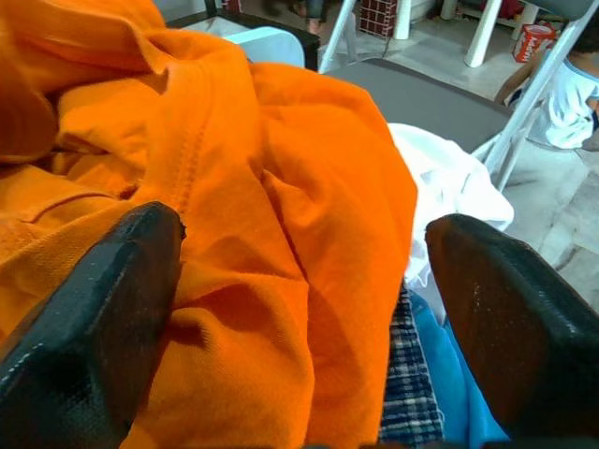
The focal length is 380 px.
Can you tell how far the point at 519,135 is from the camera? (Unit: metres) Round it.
about 0.67 m
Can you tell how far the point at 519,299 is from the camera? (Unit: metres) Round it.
about 0.07 m
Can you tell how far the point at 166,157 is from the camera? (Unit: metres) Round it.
about 0.11 m
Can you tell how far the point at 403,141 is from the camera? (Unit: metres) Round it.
about 0.25 m
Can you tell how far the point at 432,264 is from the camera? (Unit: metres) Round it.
about 0.10 m
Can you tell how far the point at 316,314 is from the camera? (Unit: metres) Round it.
about 0.10 m
